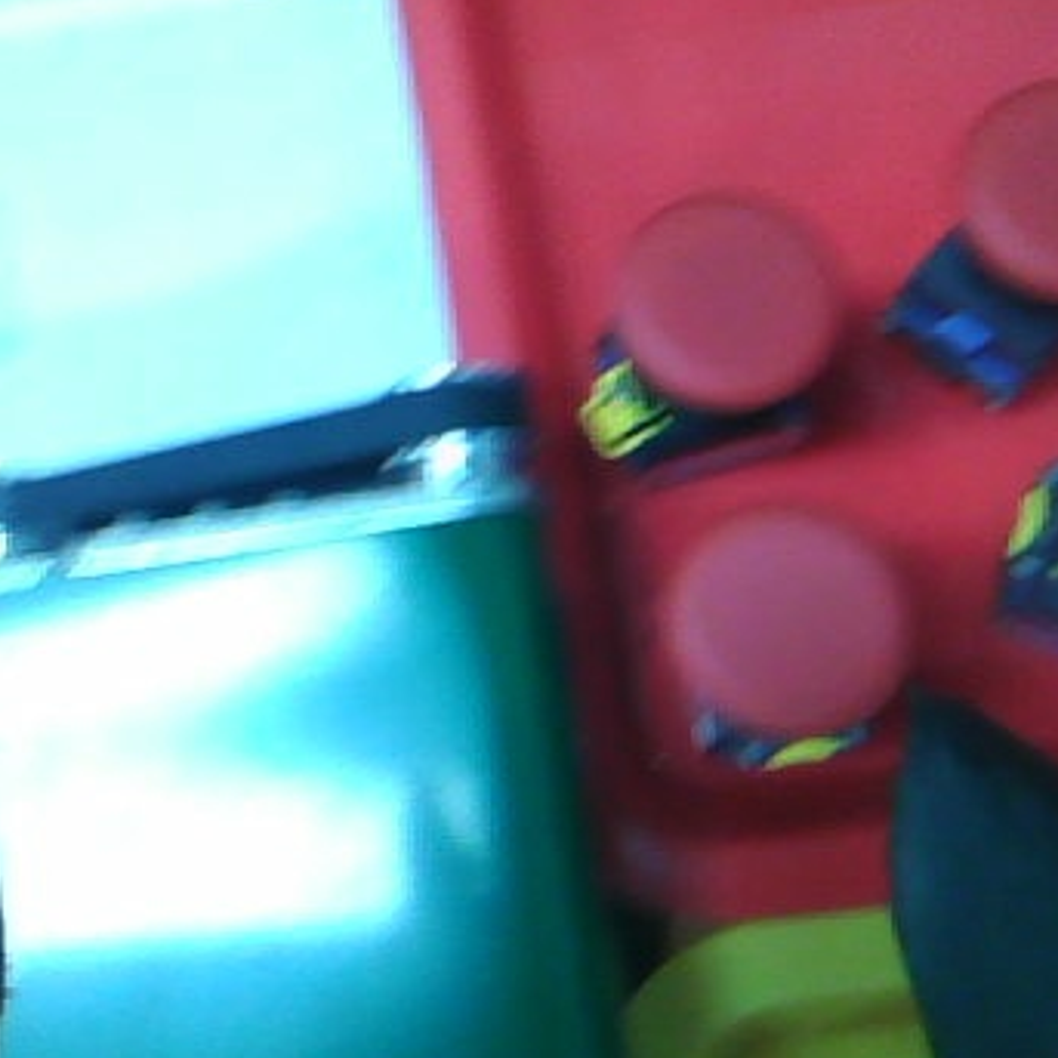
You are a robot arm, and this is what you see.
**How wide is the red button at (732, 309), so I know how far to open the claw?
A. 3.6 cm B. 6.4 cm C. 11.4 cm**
A. 3.6 cm

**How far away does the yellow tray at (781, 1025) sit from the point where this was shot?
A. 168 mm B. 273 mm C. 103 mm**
B. 273 mm

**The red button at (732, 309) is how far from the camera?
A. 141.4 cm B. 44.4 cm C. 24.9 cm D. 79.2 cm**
C. 24.9 cm

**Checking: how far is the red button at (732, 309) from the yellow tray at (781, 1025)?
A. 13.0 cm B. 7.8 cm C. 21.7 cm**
A. 13.0 cm

